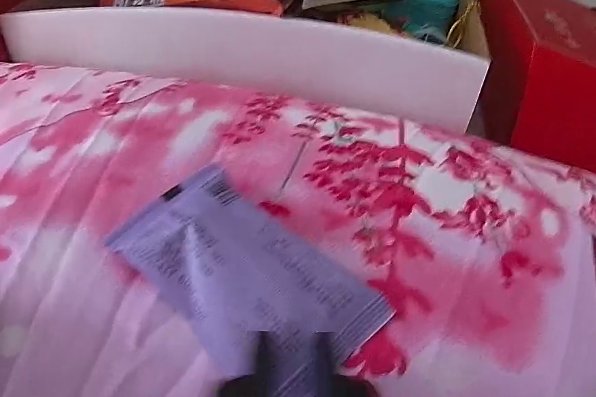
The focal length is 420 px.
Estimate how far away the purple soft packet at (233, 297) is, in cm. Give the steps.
True size ≈ 5.8 cm
Opposite edges: (194, 333), (301, 237)
Size in the image = √((301 - 194)² + (333 - 237)²) = 144 px
Distance = focal length × true size / size in the image = 420 × 5.8 / 144 = 16.9 cm
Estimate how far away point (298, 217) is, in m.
0.18
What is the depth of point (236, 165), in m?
0.20
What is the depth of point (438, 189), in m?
0.20
